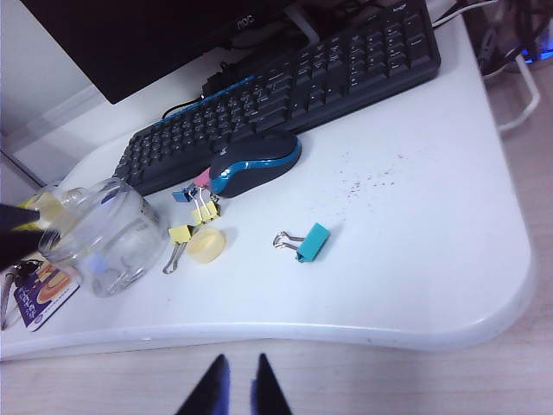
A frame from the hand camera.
Which side of the fingers is the teal clip at <312, 244> on, and how far over? Use centimeters.
right 2.7 cm
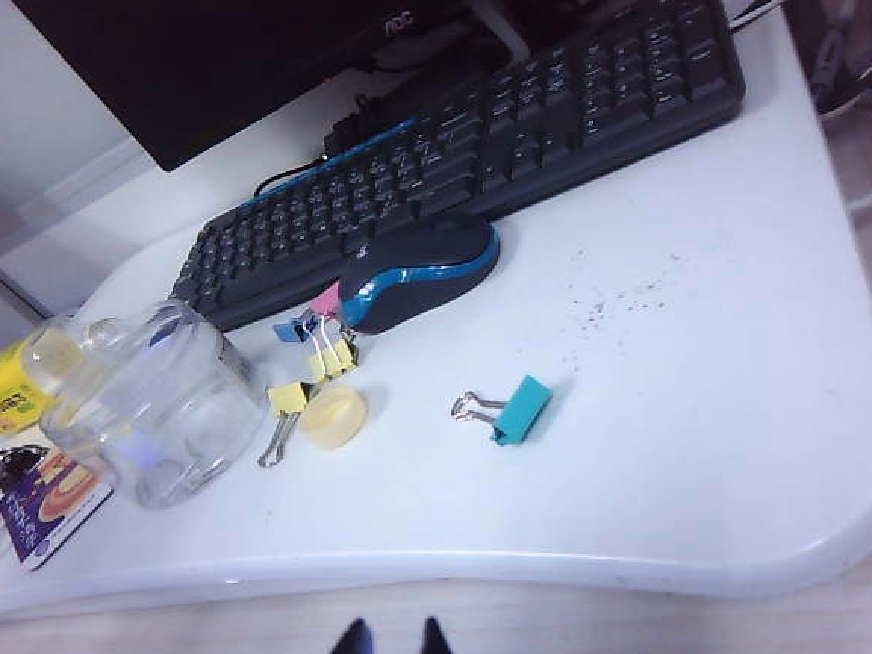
Which side of the fingers is the teal clip at <518, 415> on, and how far over? Use centimeters.
right 2.6 cm
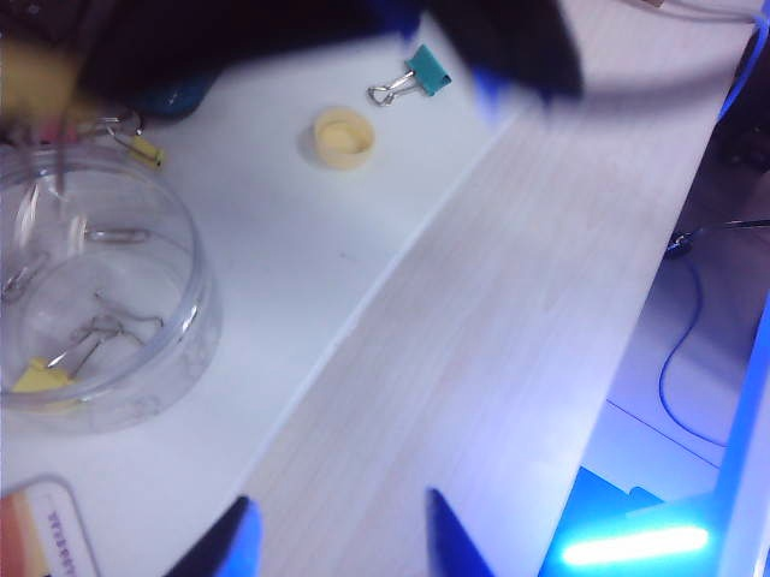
Which side of the fingers is the yellow clip at <39, 378> on, and how far over? Use centimeters.
left 13.9 cm
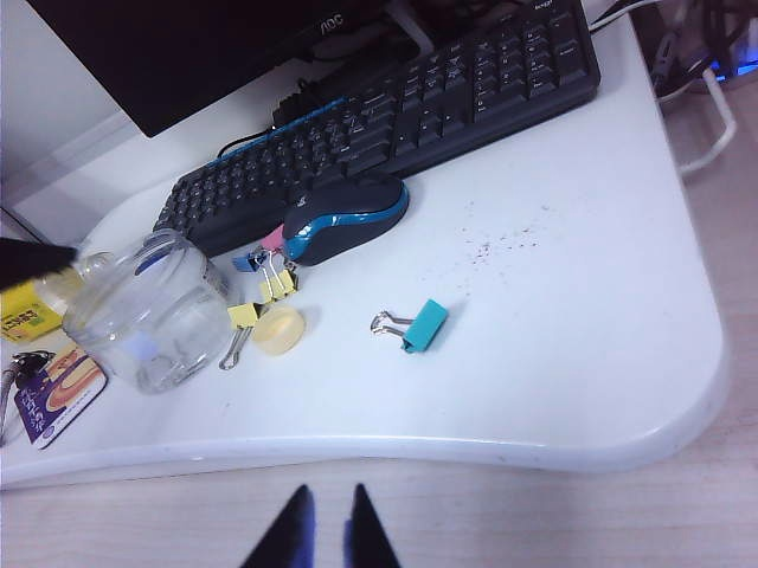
Which side of the fingers is the teal clip on, and how far over? Use centimeters.
right 2.5 cm
